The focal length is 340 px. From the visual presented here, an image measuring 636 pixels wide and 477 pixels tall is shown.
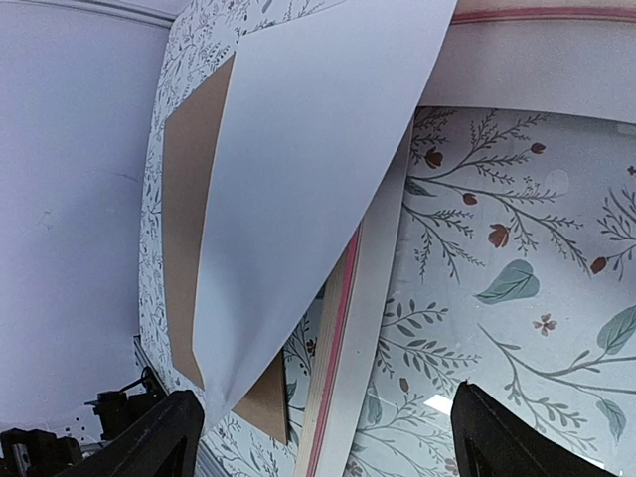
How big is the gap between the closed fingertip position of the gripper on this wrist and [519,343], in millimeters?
107

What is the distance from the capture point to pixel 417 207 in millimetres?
185

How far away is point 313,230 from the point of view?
243 mm

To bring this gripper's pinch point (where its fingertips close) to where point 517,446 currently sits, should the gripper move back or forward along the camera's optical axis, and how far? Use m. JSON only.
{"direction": "back", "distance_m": 0.036}

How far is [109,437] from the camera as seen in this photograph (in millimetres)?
426

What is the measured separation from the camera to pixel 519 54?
134mm

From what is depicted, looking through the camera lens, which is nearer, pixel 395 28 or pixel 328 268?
pixel 395 28

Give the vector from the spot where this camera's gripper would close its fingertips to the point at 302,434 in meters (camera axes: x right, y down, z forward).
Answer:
(-0.016, 0.118, 0.164)

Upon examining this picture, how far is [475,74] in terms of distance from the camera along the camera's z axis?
153 millimetres

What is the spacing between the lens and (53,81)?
47.4cm

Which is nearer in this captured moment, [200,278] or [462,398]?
[462,398]

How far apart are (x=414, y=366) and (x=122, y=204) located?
0.676 metres

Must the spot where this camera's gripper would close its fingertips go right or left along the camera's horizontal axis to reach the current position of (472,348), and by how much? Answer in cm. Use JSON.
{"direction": "right", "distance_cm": 7.8}

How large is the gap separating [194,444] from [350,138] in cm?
19.2

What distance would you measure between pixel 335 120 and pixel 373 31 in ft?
0.227

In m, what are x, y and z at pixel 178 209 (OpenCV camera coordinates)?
(-0.198, -0.038, 0.445)

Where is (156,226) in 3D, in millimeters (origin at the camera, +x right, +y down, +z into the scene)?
(-278, -18, 531)

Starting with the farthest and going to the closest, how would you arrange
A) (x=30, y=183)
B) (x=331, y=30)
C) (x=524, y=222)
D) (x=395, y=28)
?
(x=30, y=183)
(x=331, y=30)
(x=395, y=28)
(x=524, y=222)

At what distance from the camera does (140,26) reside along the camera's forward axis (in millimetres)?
564

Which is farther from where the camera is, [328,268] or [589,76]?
[328,268]

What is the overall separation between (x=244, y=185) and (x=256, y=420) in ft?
0.765

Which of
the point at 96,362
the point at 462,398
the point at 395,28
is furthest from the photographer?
the point at 96,362

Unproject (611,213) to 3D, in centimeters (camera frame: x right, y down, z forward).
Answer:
(12.7, -1.0, 10.9)

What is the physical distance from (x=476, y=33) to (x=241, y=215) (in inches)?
9.78

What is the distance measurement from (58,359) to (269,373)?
642 millimetres

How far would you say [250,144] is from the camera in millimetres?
305

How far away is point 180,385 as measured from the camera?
0.478 metres
